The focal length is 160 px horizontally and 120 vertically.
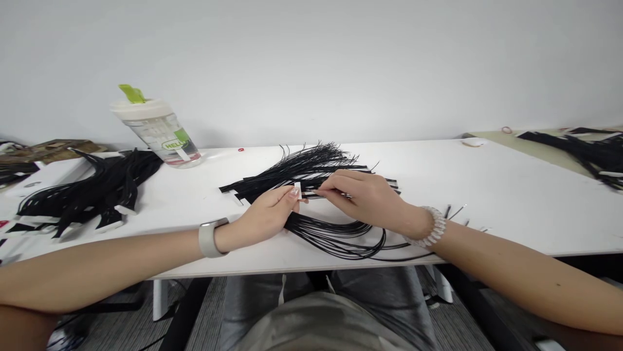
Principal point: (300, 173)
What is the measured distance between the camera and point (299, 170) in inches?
13.98

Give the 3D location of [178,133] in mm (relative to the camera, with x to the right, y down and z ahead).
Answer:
(-267, -117, 348)

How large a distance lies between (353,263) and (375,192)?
125 mm

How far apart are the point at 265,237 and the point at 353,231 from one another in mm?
121

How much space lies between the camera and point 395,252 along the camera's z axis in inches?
8.03

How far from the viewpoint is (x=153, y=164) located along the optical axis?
0.398 m

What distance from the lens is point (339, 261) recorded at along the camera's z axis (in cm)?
19.8

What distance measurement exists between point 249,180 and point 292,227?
6.53 inches

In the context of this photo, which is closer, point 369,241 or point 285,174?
point 369,241

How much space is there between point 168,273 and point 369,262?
0.238m

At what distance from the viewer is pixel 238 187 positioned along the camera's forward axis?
31.1 centimetres

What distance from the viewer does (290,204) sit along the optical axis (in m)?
0.206

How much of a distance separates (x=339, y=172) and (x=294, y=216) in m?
0.100

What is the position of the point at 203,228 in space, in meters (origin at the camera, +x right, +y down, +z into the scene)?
(-0.110, 0.083, 0.182)

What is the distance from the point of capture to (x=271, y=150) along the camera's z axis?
0.467 m

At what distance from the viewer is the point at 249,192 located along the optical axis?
29.8 centimetres

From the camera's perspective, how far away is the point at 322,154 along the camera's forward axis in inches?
16.29

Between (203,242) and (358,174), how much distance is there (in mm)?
201

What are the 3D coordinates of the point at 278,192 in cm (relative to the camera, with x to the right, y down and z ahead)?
(-3.0, 3.4, 21.6)
